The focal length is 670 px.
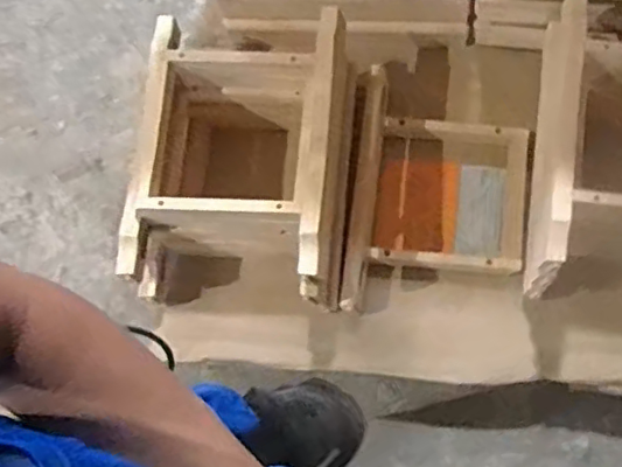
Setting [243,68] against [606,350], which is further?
[243,68]

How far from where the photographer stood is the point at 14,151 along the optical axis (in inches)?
68.97

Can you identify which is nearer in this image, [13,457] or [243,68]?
[13,457]

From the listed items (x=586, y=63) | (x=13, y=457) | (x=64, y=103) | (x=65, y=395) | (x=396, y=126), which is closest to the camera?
(x=13, y=457)

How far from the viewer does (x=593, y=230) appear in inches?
42.42

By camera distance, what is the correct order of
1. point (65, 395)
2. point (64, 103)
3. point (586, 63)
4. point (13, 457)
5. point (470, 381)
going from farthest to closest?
point (64, 103) → point (470, 381) → point (586, 63) → point (65, 395) → point (13, 457)

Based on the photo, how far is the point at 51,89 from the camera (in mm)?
1780

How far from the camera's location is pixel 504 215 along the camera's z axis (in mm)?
1282

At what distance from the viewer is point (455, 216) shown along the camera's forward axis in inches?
51.12

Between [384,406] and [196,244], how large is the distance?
0.48 m

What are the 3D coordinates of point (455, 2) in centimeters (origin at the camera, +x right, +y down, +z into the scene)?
(28.7, -45.1, 131.8)

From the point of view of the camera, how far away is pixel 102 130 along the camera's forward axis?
5.552 ft

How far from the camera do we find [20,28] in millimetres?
1859

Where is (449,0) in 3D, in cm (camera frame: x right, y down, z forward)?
(27.6, -45.5, 132.0)

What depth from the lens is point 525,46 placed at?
134.7cm

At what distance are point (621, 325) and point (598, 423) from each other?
0.693ft

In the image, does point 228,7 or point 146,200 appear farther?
point 228,7

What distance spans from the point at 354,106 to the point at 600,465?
0.86 metres

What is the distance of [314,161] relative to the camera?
1.15 metres

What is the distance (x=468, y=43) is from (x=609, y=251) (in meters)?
0.55

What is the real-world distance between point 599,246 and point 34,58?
142.2 cm

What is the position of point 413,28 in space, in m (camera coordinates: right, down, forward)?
(0.219, -0.425, 1.412)

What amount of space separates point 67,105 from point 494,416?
1.23 metres
